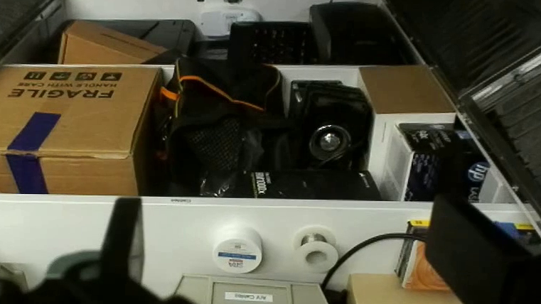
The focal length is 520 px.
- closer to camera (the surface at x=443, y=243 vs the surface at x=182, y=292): the surface at x=443, y=243
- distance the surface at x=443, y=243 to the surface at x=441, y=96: 68.4cm
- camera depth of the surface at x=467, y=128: 71.6cm
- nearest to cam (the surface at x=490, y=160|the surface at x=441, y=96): the surface at x=490, y=160
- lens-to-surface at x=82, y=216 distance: 69.3cm
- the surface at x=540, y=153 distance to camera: 62.1cm
